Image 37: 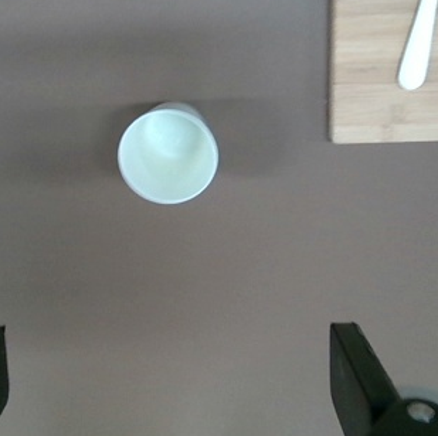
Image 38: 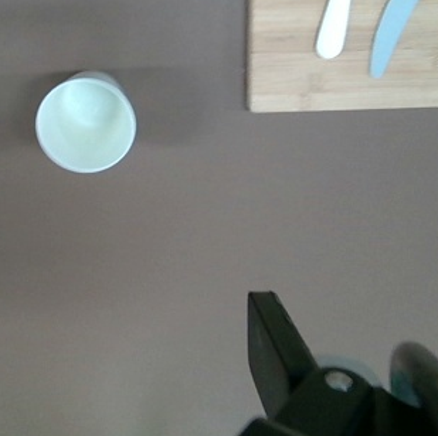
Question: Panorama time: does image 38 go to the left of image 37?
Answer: no

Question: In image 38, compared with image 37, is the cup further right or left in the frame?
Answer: left

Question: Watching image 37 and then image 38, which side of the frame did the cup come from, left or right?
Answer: right

